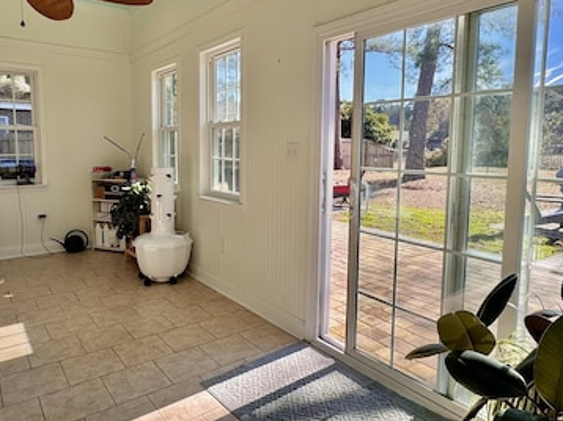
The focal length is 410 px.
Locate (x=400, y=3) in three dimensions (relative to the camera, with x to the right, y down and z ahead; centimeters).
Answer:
(61, -108, 212)

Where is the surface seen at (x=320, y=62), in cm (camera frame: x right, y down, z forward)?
(24, -95, 257)

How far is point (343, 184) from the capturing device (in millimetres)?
4373

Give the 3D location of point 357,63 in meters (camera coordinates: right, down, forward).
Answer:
(0.44, -0.87, 2.39)

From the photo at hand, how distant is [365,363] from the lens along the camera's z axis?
2.57 meters

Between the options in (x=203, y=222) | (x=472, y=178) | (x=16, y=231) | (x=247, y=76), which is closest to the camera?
(x=472, y=178)

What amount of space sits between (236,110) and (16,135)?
115 inches

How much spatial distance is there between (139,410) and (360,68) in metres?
2.22

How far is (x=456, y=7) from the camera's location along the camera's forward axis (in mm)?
1942

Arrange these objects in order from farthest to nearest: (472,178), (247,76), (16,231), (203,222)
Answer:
(16,231) > (203,222) > (247,76) > (472,178)

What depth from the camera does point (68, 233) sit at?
501 cm

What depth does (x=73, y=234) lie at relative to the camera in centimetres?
498

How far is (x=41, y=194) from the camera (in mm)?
4821

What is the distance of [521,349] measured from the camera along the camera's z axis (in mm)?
1708

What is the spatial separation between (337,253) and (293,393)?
211 centimetres

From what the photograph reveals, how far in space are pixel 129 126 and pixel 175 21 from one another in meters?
1.80

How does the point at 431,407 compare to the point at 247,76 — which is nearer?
the point at 431,407

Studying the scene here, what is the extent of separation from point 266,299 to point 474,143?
191 cm

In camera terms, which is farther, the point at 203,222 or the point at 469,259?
the point at 203,222

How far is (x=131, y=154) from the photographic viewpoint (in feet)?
17.3

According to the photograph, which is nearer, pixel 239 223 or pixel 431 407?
pixel 431 407

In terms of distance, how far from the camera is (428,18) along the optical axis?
6.70ft

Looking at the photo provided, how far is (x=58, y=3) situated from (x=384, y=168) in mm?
2205
